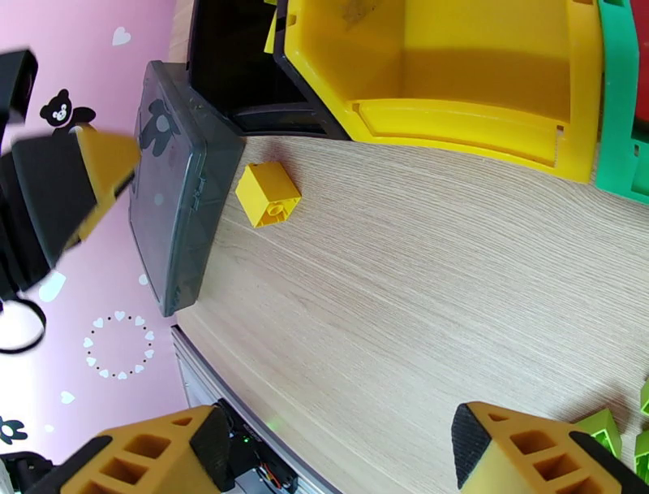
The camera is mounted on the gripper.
Using depth, how far is the spot at pixel (x=577, y=241) from the yellow bin near (x=454, y=122) in cm? No need to be exact. Digits only.

8

Who's closer to the camera, the yellow bin near (x=454, y=122) or the spot at pixel (x=417, y=15)?

yellow bin near (x=454, y=122)

Work out how far the spot at pixel (x=591, y=187) is from the spot at pixel (x=259, y=318). (Unit: cm) No need to be exact. Digits only.

32

What's the depth of the spot at pixel (x=239, y=316) in this frame in cm? No need to be exact. Digits only.

39

